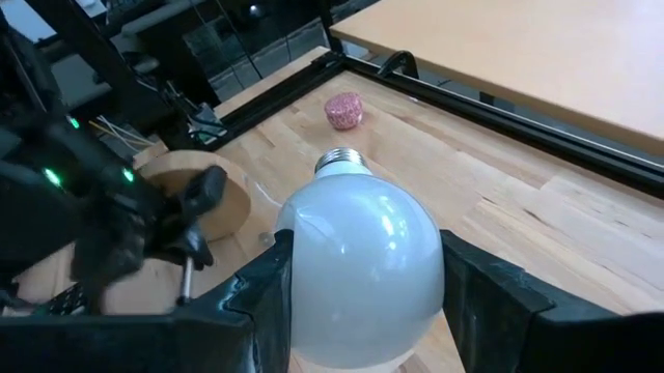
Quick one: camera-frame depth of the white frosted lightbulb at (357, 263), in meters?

About 0.092 meters.

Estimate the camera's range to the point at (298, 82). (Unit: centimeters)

About 72.6 centimeters.

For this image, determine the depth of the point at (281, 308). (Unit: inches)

About 3.1 inches.

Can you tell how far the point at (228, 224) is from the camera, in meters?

About 0.455 meters.

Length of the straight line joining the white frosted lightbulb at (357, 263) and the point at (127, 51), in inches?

About 36.3 inches.

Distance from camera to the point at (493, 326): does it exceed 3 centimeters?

Yes.

